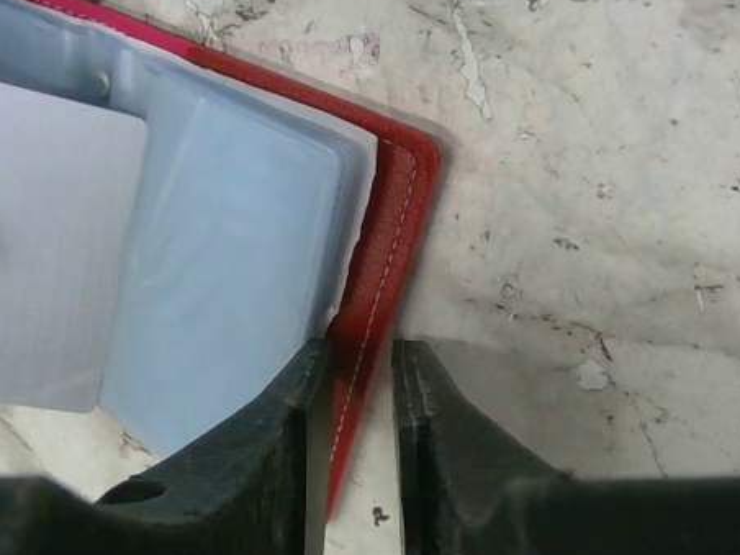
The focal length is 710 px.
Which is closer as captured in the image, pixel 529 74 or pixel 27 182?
pixel 529 74

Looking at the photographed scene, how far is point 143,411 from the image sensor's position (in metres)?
0.176

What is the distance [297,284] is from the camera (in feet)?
0.470

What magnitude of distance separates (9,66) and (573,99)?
127 mm

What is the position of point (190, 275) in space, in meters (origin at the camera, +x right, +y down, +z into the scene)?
(-0.039, 0.000, 0.156)

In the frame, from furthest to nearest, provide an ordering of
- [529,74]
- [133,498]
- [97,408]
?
[97,408] → [529,74] → [133,498]

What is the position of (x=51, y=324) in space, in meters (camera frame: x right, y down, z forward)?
(-0.075, 0.011, 0.171)

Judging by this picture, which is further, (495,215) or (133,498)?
(495,215)

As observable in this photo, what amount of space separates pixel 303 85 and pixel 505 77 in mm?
41

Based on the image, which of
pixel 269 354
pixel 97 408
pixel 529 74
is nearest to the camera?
pixel 529 74

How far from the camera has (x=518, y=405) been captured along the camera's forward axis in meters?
0.145

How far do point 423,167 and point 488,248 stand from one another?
20 millimetres

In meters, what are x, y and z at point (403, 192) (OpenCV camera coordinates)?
(0.007, -0.017, 0.138)

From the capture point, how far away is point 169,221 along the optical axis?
0.155 m

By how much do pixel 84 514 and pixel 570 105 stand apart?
4.22 inches

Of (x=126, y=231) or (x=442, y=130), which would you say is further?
(x=126, y=231)

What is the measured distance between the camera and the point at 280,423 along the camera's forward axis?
98 mm

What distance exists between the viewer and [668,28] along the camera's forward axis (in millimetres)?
111

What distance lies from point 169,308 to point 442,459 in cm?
9.6

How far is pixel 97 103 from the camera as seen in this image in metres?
0.159

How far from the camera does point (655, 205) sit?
120 mm

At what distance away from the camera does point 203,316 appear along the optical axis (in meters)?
0.158

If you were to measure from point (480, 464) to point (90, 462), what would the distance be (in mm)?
167
